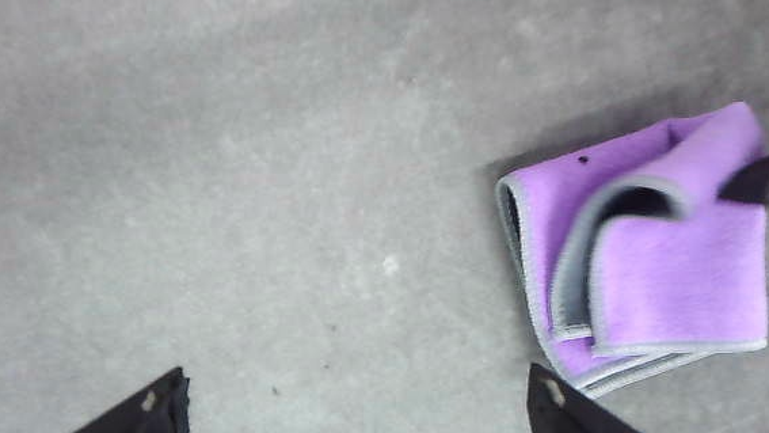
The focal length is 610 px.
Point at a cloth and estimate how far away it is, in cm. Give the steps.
Position in the image: (642, 266)
Edge pixels: (621, 138), (684, 362)
Size in the image = √((684 − 621)² + (362 − 138)²) = 233 px
Actual size ≈ 12.9 cm
Depth = focal length × actual size ÷ size in the image = 610 × 12.9 ÷ 233 = 33.8 cm
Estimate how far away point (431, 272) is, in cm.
32.5
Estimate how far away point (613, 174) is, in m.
0.317
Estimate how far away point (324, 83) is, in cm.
31.6
